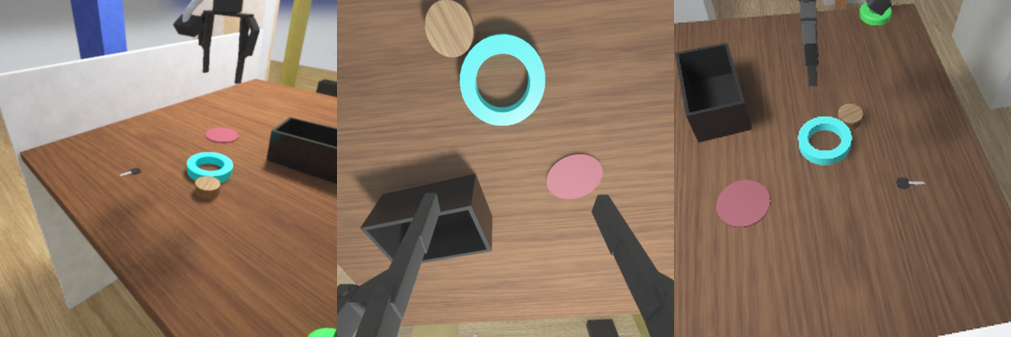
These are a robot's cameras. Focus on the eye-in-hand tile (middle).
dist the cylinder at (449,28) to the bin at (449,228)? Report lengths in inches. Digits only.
14.3
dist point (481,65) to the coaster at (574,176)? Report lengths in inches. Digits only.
9.9
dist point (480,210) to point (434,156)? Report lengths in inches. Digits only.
5.0
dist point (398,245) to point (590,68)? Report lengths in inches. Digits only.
18.2
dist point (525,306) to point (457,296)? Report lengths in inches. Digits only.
9.1
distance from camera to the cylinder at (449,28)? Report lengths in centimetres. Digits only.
26.6
